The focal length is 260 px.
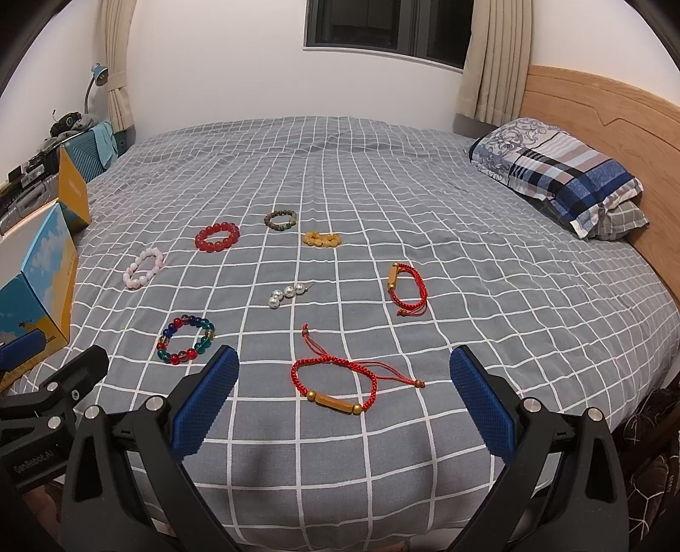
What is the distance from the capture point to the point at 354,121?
1.035m

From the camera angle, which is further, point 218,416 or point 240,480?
point 218,416

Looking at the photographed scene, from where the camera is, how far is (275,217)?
0.427 meters

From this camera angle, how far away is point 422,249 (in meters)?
0.373

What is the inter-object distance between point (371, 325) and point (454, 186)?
57.8cm

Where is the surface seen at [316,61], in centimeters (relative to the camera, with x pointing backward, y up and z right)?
(-89.7, 99.1, -14.3)

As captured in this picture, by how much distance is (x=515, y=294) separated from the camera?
12.02 inches

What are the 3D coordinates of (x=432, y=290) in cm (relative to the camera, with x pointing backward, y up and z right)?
(-30.8, -1.7, 10.4)

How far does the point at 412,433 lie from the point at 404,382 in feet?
0.157

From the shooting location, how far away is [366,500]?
129mm

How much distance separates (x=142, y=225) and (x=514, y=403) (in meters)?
0.563

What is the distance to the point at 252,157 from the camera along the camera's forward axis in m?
0.765

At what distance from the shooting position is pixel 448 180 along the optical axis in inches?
27.96

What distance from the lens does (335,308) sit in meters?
0.275

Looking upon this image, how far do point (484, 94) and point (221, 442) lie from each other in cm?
143.8

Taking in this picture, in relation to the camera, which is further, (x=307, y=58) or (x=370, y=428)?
(x=307, y=58)

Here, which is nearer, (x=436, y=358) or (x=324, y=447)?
(x=324, y=447)

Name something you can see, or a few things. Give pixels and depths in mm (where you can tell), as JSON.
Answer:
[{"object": "wooden headboard", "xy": [604, 111]}, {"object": "red cord bracelet", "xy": [336, 384]}, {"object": "plaid pillow", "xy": [561, 174], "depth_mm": 489}]
